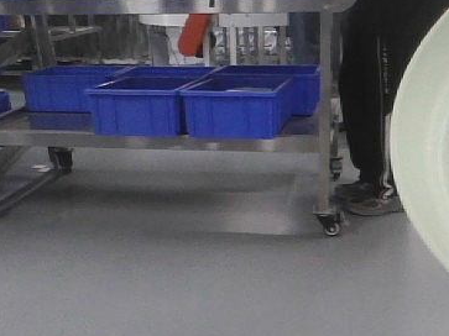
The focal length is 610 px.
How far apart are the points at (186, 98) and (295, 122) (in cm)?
50.0
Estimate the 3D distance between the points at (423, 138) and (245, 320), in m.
1.621
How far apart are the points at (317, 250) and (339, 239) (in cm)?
15.5
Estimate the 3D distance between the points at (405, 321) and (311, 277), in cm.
42.9
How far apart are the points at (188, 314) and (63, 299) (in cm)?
45.6
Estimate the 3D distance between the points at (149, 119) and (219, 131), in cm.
27.6
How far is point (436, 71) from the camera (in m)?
0.287
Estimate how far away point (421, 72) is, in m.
0.282
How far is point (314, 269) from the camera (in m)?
2.151
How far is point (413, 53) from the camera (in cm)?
28.0
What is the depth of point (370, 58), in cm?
226.6
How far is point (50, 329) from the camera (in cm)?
184.7
